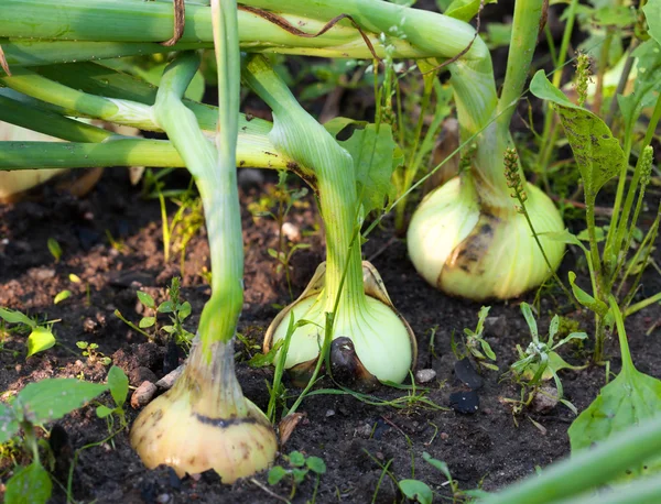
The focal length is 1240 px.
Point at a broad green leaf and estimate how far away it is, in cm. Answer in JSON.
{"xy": [584, 138], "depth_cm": 66.7}
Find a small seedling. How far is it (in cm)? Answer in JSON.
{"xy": [541, 361], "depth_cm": 65.5}
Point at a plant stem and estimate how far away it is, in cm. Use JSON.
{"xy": [327, 177], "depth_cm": 67.4}
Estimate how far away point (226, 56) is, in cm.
59.9
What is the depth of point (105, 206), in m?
0.90
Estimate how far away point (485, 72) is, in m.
0.74
